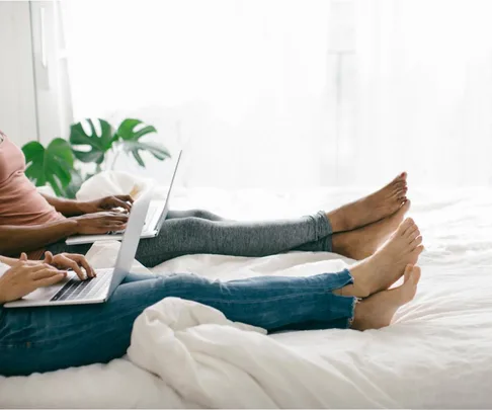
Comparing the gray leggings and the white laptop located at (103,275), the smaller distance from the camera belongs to the white laptop.
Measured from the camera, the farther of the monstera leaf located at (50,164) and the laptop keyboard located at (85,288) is the monstera leaf.
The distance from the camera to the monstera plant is 3.9 metres.
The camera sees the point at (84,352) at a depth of 1.9 metres.
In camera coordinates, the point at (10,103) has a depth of 4.4 metres.
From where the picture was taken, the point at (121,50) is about 4.4 metres away.
